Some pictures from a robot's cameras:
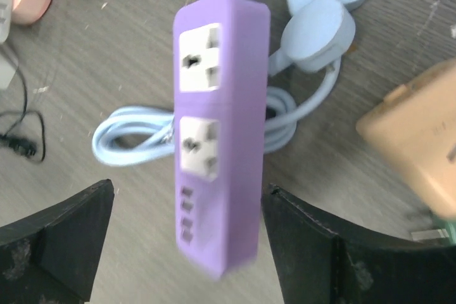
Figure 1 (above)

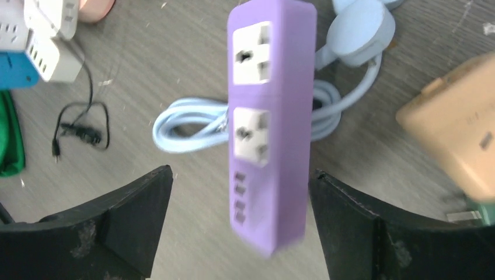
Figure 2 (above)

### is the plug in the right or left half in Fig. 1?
Right.

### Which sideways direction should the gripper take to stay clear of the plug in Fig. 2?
Left.

